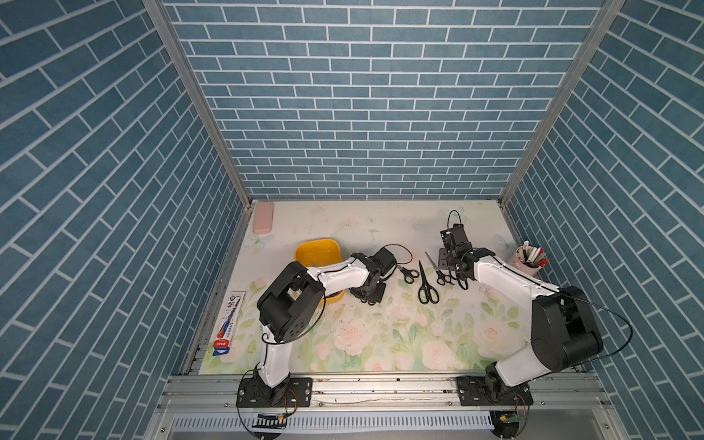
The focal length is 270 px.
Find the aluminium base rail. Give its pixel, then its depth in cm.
(352, 408), 73.5 cm
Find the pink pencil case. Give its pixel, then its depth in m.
(263, 218), 1.136 m
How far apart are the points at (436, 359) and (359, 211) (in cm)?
66.2
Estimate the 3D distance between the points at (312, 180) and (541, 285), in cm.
93.9
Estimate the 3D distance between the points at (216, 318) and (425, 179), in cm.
95.5
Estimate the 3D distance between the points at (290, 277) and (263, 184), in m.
0.798
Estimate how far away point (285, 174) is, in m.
1.167
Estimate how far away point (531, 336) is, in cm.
49.7
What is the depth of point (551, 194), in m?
0.968
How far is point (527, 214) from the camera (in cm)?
111.6
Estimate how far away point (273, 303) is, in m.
0.520
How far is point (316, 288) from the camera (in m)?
0.504
